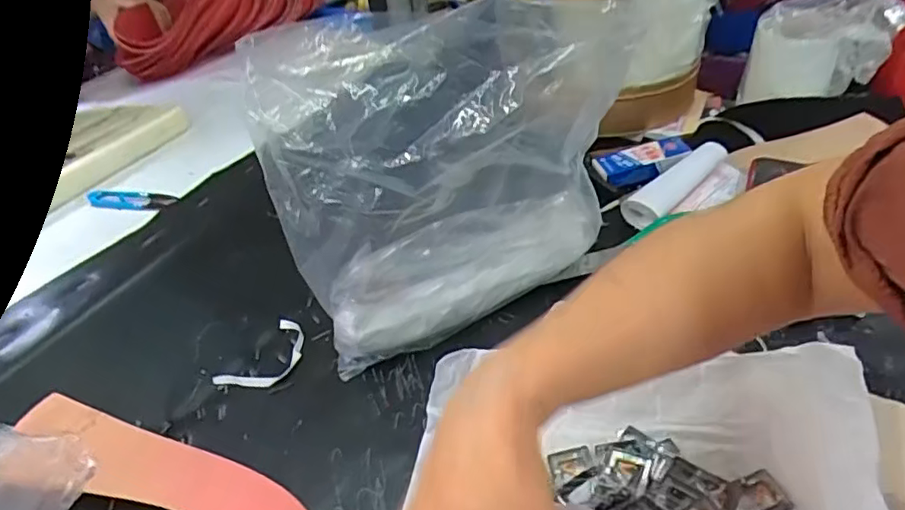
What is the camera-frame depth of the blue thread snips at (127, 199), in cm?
62.1
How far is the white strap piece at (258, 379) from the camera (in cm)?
52.5
